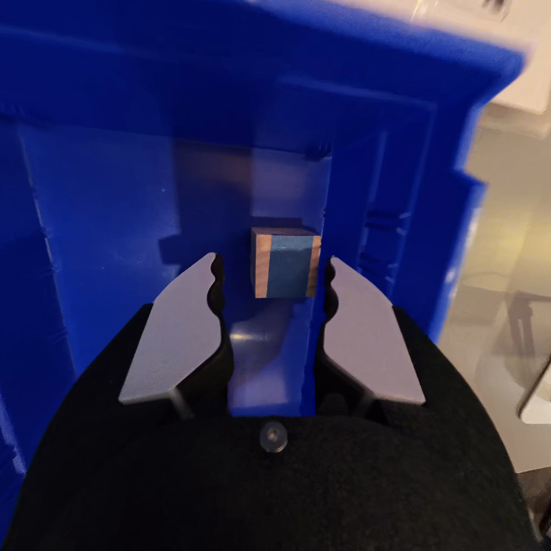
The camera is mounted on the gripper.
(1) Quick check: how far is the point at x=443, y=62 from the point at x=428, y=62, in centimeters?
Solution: 0.4
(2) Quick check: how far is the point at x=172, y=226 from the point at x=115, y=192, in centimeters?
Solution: 3.7
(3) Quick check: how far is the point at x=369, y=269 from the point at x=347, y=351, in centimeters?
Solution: 6.8
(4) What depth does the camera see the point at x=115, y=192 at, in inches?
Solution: 5.6
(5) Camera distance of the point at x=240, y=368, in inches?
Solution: 7.9
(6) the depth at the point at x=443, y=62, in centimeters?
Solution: 6.6
